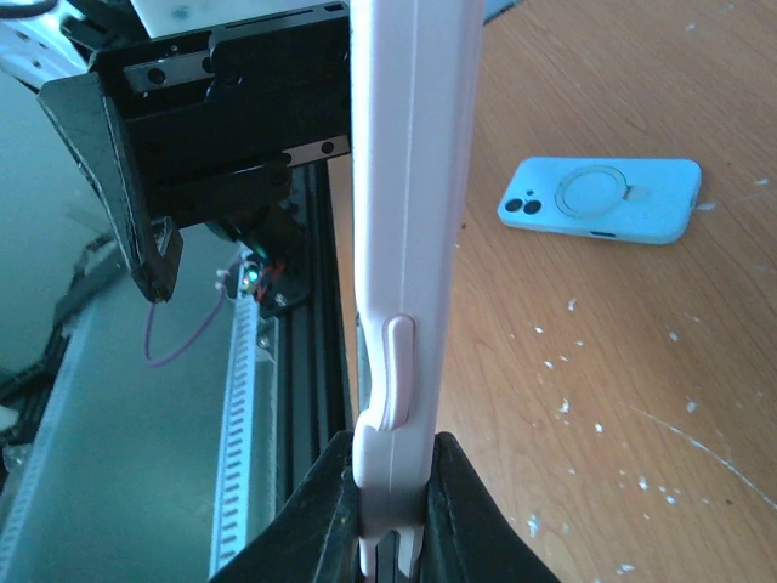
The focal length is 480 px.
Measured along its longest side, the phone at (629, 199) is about 0.15 meters.
